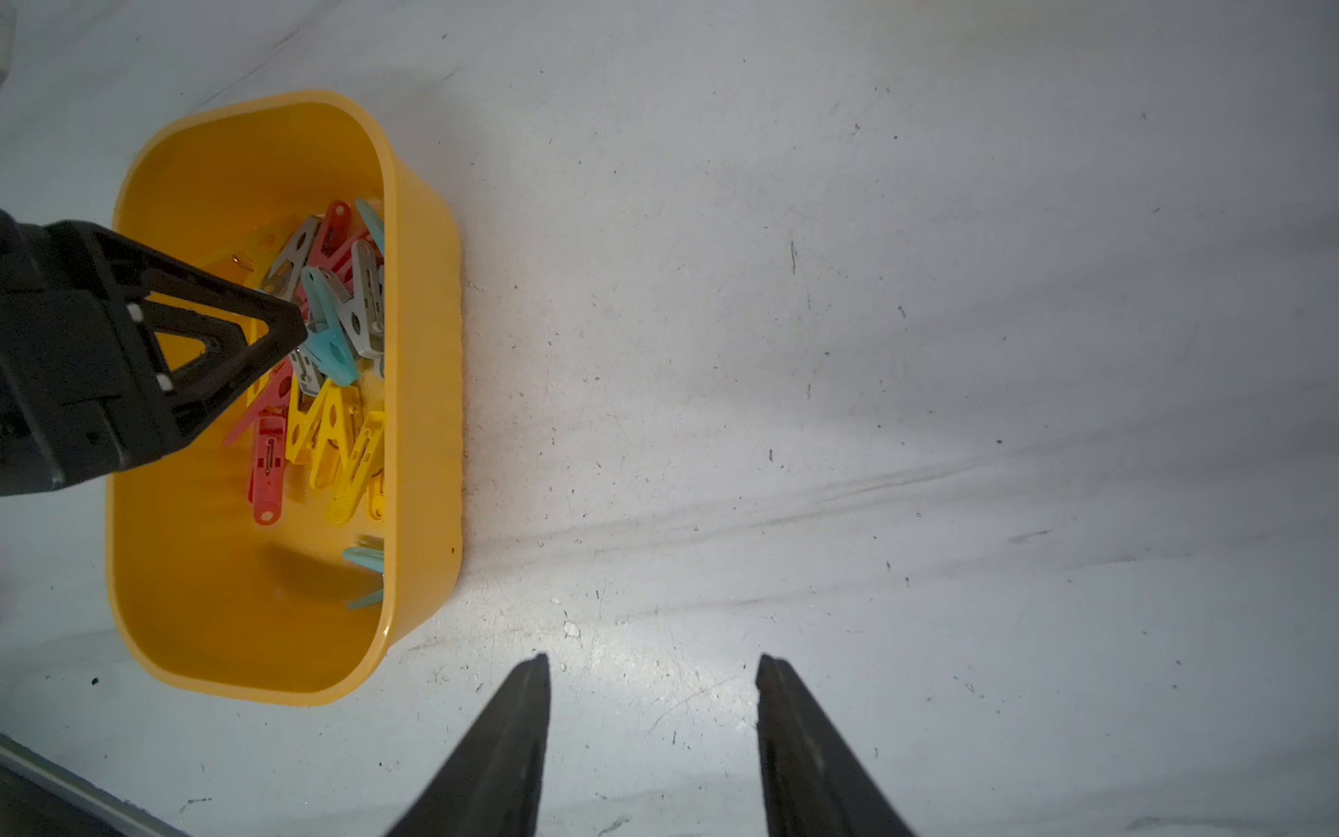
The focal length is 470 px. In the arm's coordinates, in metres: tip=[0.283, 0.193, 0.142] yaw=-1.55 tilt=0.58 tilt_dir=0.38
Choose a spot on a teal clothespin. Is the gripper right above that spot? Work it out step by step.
Teal clothespin: at (328, 344)
Going straight down, the gripper lands at: (719, 555)
Error right in the picture ≈ -0.202 m
Error up in the picture ≈ 0.096 m
Picture right, in the arm's axes = (cos(yaw), sin(yaw)) = (cos(-1.55), sin(-1.55)) = (0.021, -1.000)
Picture up, in the arm's axes = (-sin(yaw), cos(yaw)) = (1.000, 0.021)
Move = error right × picture right + error up × picture up = -0.202 × (0.021, -1.000) + 0.096 × (1.000, 0.021) = (0.092, 0.204) m
Target = tip + move = (0.283, 0.193) + (0.092, 0.204) = (0.375, 0.397) m
Length of the move = √(0.092² + 0.204²) = 0.224 m
Lined up (within 0.02 m)? 0.224 ≥ 0.02, so no
